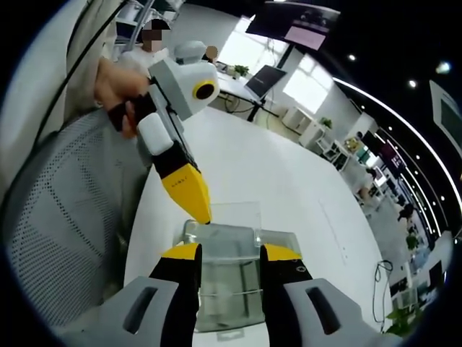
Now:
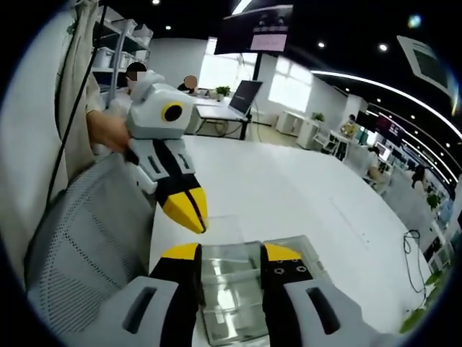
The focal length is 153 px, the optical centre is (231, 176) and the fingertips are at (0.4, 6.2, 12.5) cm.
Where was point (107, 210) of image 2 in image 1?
[98, 161]
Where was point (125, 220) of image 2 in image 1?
[116, 176]
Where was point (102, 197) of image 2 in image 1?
[96, 146]
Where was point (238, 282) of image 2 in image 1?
[221, 266]
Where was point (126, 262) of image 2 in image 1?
[108, 224]
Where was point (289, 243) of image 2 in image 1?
[278, 237]
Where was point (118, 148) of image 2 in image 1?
[119, 100]
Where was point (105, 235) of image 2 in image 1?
[91, 189]
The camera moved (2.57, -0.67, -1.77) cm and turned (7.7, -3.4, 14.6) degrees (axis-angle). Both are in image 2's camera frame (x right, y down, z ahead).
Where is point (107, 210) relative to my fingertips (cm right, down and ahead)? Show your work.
In image 1: (98, 161)
Lens distortion: too large to triangulate
Depth by eye ≈ 18.8 cm
Right of the camera ≈ -20.7 cm
Down from the camera ≈ 5.5 cm
From the fingertips = (right, down, depth) - fingertips = (-20.7, 5.5, 18.8) - (0.4, 6.2, 12.5) = (-21.1, -0.7, 6.3) cm
Would closing now pinch that exact spot? no
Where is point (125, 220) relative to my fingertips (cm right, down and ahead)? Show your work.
In image 1: (116, 176)
Lens distortion: too large to triangulate
Depth by eye ≈ 22.7 cm
Right of the camera ≈ -19.7 cm
Down from the camera ≈ 8.0 cm
From the fingertips = (right, down, depth) - fingertips = (-19.7, 8.0, 22.7) - (0.4, 6.2, 12.5) = (-20.1, 1.8, 10.2) cm
Would closing now pinch that exact spot? no
